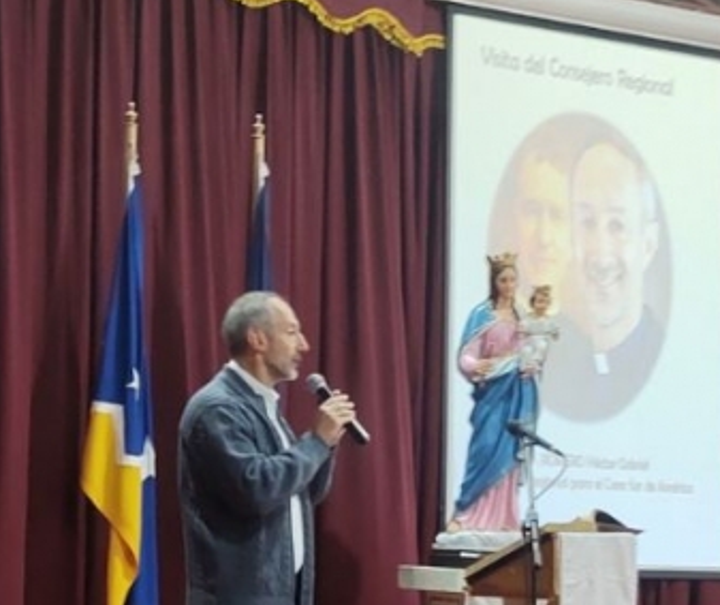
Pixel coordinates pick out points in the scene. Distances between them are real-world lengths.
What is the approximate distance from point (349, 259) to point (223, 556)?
4.35 meters

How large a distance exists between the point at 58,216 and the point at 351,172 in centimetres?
156

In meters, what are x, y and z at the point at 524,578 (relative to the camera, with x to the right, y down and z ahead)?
(0.37, 0.62, 4.58)

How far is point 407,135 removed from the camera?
338 inches

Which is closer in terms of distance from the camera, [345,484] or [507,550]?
[507,550]

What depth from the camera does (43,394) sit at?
23.6 feet

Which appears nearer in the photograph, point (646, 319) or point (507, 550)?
point (507, 550)

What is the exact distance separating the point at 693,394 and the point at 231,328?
5.19 metres

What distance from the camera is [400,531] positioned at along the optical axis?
26.9ft

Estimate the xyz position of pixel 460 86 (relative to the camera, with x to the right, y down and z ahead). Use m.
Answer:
(0.42, -0.90, 8.72)

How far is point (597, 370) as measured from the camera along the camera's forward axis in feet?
29.0

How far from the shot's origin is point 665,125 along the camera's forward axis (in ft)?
30.4

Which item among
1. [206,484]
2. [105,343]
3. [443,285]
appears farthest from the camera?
[443,285]

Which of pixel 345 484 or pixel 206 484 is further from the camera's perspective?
pixel 345 484

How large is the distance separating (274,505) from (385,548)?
4153 millimetres

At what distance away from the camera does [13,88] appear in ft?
23.4

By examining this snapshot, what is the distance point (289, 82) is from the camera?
822cm

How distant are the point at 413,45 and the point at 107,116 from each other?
1.67 meters

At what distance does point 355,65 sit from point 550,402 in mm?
1626

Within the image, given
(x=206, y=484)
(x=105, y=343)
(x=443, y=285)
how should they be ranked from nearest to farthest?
(x=206, y=484) < (x=105, y=343) < (x=443, y=285)

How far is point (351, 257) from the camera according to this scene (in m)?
8.35

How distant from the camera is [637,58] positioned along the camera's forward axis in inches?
363

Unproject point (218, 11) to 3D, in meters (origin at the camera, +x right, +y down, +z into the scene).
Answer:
(-0.55, -1.12, 7.96)
